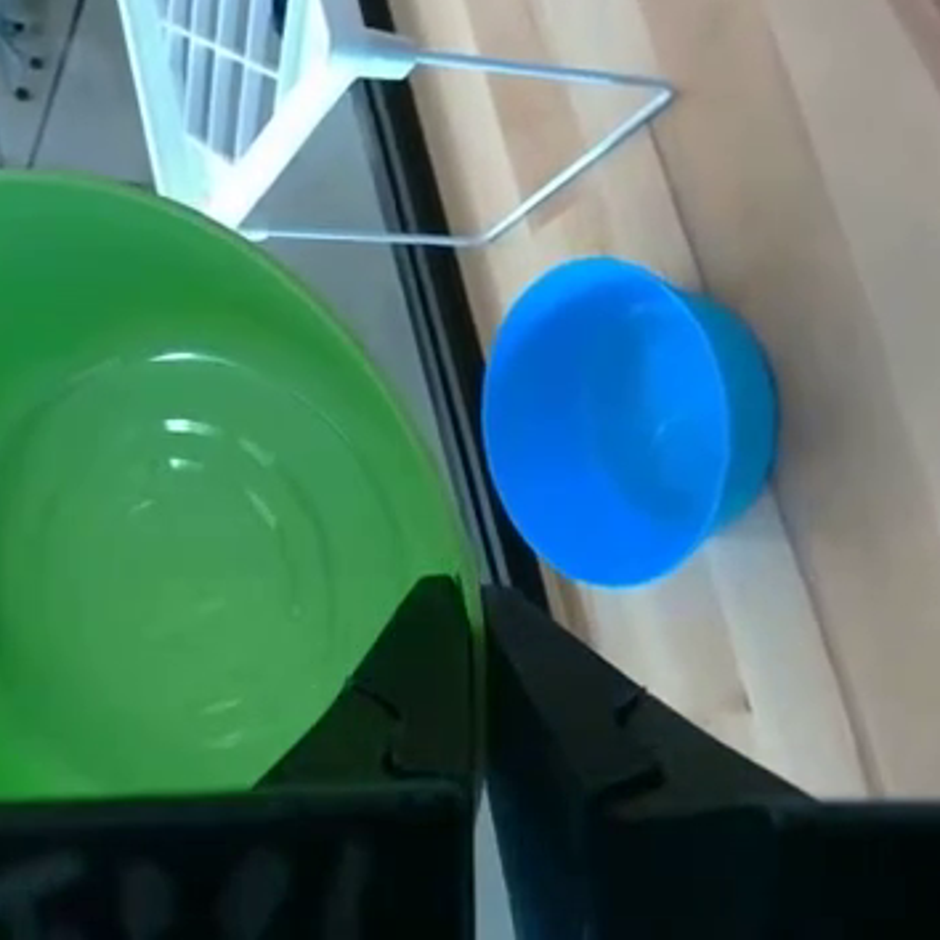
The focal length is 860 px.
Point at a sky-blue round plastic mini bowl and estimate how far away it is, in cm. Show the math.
Position in the image: (627, 381)
Endpoints: (508, 505), (737, 316)
Size in pixels = √((737 − 508)² + (505 − 316)²) = 297 px
Real size ≈ 11.6 cm
Distance = focal length × real size / size in pixels = 860 × 11.6 / 297 = 33.6 cm
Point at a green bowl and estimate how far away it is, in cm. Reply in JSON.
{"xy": [43, 529], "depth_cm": 14.8}
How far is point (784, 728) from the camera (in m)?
0.31
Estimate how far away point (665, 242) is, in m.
0.33
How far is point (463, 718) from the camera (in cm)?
7.1
